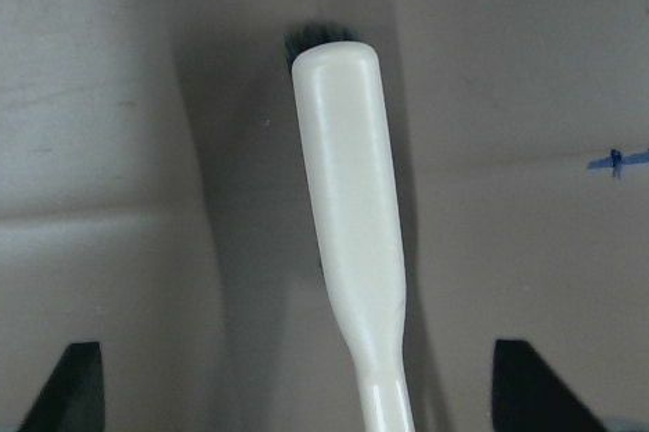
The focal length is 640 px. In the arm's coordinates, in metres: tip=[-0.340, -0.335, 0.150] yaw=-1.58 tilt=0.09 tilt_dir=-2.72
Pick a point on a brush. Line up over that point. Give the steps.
Brush: pixel (336, 74)
Going straight down, the gripper lands at: (265, 166)
Gap right in the image ≈ 0.028 m
Gap up in the image ≈ 0.056 m
Image right, in the arm's axes = (cos(yaw), sin(yaw)) = (cos(-1.58), sin(-1.58)) = (-0.009, -1.000)
Image up, in the arm's axes = (-sin(yaw), cos(yaw)) = (1.000, -0.009)
Move = gap right × image right + gap up × image up = 0.028 × (-0.009, -1.000) + 0.056 × (1.000, -0.009) = (0.056, -0.029) m
Goal = tip + move = (-0.340, -0.335) + (0.056, -0.029) = (-0.284, -0.364) m
Distance to move = √(0.056² + (-0.029)²) = 0.063 m
Lined up already (within 0.02 m)? 0.063 ≥ 0.02, so no
